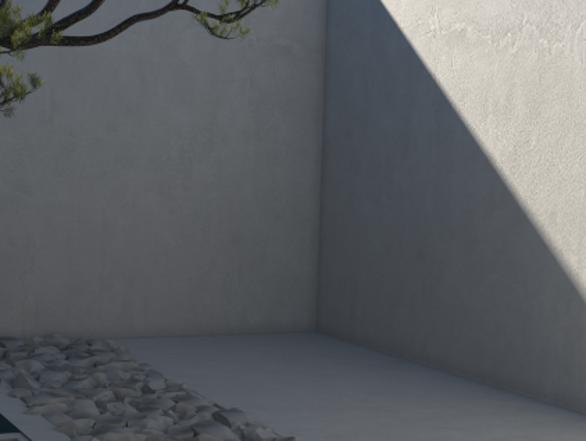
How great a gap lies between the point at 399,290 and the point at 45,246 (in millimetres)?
2206

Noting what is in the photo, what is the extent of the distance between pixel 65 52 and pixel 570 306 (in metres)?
3.41

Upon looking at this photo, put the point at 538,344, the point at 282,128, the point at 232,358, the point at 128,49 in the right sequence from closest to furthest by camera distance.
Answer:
1. the point at 538,344
2. the point at 232,358
3. the point at 128,49
4. the point at 282,128

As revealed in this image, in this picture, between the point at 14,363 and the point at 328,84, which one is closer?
the point at 14,363

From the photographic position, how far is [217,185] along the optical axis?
319 inches

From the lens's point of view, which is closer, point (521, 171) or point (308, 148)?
point (521, 171)

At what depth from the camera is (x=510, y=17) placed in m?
6.64

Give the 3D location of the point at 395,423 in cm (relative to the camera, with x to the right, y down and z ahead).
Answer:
(46, 93, 571)

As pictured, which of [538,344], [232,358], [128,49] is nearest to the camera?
[538,344]

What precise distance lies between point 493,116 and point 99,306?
9.06 ft

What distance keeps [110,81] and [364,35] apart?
1657 millimetres

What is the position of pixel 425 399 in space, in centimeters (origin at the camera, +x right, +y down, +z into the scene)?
(66, 90, 629)

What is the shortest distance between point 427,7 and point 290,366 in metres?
2.25

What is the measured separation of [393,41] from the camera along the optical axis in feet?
25.1

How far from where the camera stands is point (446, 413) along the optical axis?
19.6 feet

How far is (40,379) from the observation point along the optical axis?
6.29m

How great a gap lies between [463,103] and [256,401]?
7.01 feet

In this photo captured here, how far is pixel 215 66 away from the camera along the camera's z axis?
26.4ft

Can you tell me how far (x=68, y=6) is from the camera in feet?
24.8

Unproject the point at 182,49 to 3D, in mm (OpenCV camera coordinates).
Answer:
(-715, -1107, 7914)

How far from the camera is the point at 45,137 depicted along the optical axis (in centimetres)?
753

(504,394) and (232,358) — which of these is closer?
(504,394)

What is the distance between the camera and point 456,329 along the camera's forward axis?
7066 mm
